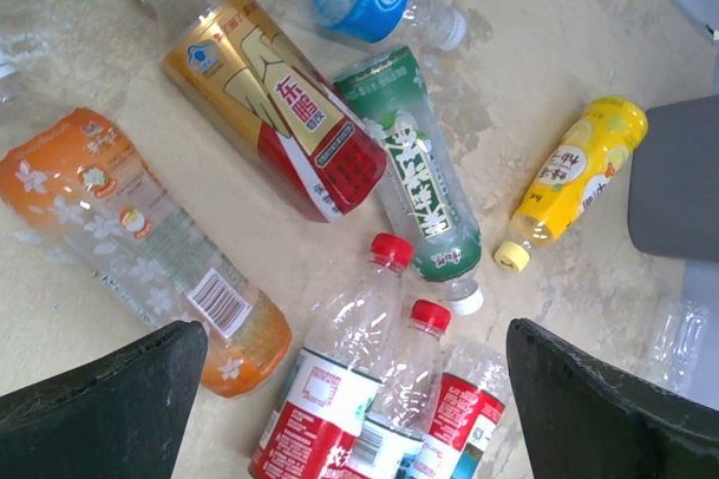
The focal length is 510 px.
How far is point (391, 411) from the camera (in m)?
0.377
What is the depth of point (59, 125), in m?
0.234
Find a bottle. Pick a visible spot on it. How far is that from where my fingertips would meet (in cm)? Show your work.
Where the fingertips would meet: at (353, 328), depth ≈ 14.8 cm
Bottle: at (74, 181), depth ≈ 23.5 cm
Ahead = object depth - fingertip depth = 23.5 - 14.8 = 8.7 cm
Right of the fingertips ≈ -13.5 cm
Down from the fingertips ≈ -5.4 cm
Straight-line distance = sqrt(ahead^2 + right^2 + down^2) = sqrt(8.7^2 + (-13.5)^2 + (-5.4)^2) = 16.9 cm
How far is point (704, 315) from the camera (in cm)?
68.3
